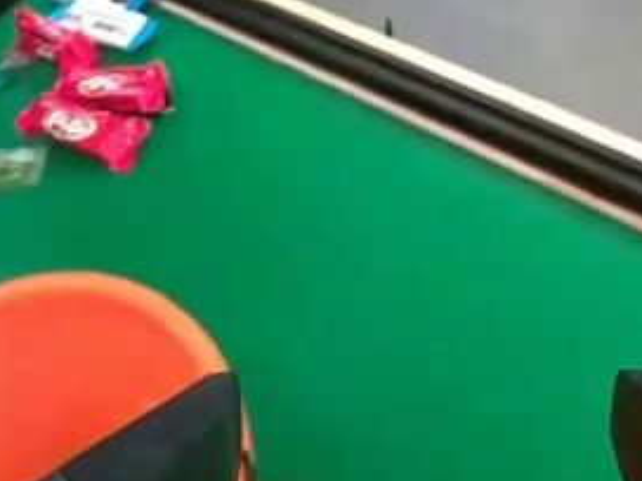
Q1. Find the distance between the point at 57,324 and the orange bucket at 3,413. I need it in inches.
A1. approx. 2.1 inches

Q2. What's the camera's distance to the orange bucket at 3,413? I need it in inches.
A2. approx. 12.7 inches

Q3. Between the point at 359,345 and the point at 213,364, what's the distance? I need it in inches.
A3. approx. 6.1 inches

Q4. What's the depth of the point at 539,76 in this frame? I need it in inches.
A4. approx. 63.1 inches

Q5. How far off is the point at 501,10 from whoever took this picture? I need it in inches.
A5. approx. 68.6 inches

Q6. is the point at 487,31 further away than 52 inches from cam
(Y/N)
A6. Y

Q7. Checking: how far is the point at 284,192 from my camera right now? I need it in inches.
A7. approx. 18.4 inches

